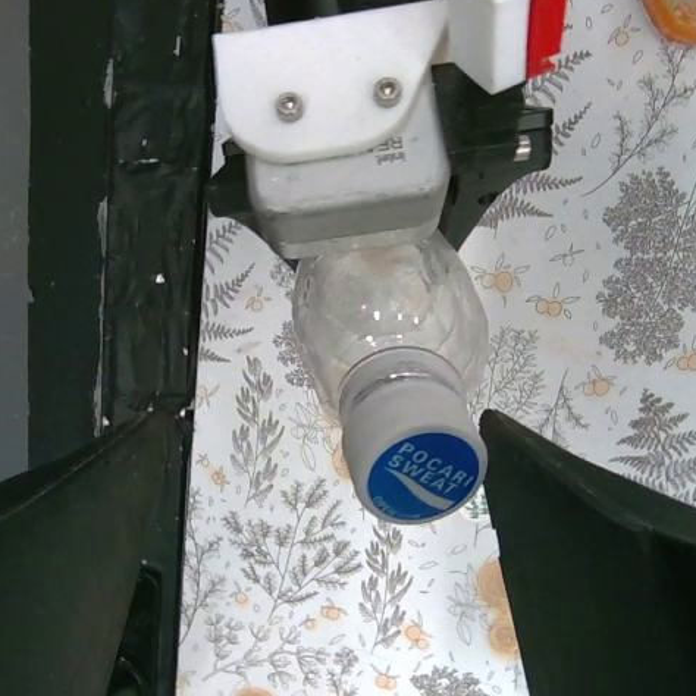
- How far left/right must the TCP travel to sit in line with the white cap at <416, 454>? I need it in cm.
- Roughly 2.0 centimetres right for the white cap at <416, 454>.
